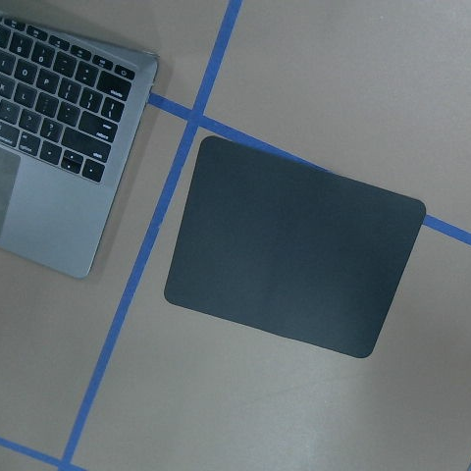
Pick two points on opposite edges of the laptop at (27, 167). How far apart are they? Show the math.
Actual span ≈ 20.3 cm
Edges: (2, 248), (69, 33)
Span in pixels = √((69 − 2)² + (248 − 33)²) = 225 px
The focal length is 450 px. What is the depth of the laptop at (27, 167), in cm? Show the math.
Depth = focal length × actual span / span in pixels = 450 × 20.3 / 225 = 40.6 cm
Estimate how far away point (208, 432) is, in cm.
47.3
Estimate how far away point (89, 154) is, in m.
0.394
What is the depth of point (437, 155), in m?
0.396
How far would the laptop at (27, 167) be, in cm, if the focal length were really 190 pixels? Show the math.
Depth = focal length × actual span / span in pixels = 190 × 20.3 / 225 = 17.1 cm
